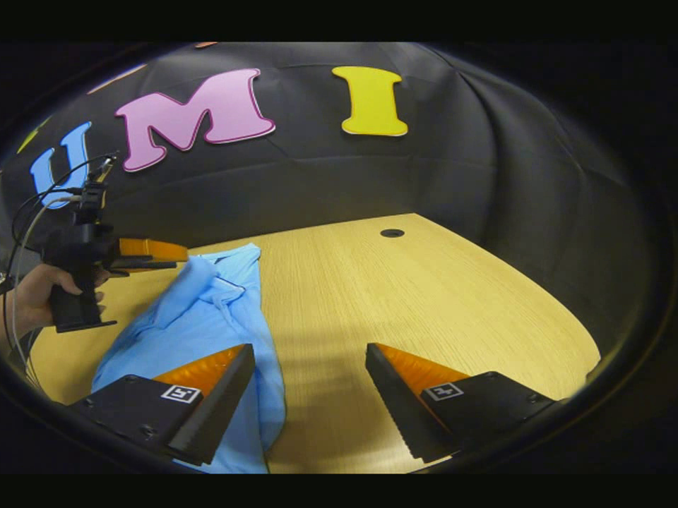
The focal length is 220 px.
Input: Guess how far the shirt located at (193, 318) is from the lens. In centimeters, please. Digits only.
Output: 24.8
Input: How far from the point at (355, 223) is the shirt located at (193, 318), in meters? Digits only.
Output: 0.472
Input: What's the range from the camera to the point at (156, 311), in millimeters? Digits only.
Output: 229
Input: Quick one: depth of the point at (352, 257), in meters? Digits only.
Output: 0.402
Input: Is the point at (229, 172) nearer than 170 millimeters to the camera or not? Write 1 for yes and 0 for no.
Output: 0
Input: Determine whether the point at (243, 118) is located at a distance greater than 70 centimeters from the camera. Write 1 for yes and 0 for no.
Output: 0
